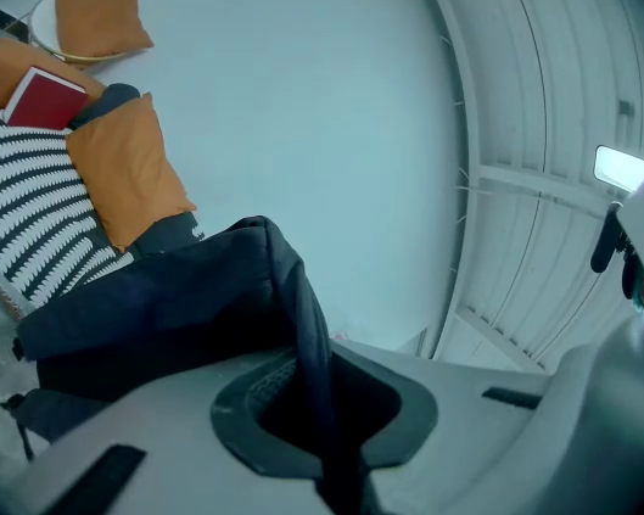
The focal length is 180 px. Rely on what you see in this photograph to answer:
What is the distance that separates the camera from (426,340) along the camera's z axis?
279.7 cm

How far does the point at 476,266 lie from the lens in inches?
82.84

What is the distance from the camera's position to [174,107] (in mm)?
553

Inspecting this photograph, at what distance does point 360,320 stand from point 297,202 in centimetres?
125.0

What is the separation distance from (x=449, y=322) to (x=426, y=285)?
1.42m

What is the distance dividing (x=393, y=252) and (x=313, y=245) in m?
0.77

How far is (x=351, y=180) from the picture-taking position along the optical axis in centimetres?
111.0

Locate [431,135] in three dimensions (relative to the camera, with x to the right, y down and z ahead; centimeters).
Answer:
(94.3, -102.5, 126.1)

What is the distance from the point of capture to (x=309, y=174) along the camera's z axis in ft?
3.23

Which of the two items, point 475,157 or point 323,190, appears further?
point 475,157

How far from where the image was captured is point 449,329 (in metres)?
2.85

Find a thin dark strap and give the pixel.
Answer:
(309, 343)

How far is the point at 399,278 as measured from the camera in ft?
5.62

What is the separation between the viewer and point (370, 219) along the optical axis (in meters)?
1.29

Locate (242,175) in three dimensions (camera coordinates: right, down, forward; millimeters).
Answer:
(-400, -414, 834)

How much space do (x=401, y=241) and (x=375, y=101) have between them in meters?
1.10

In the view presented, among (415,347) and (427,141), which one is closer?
(427,141)

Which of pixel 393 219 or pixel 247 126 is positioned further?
pixel 393 219
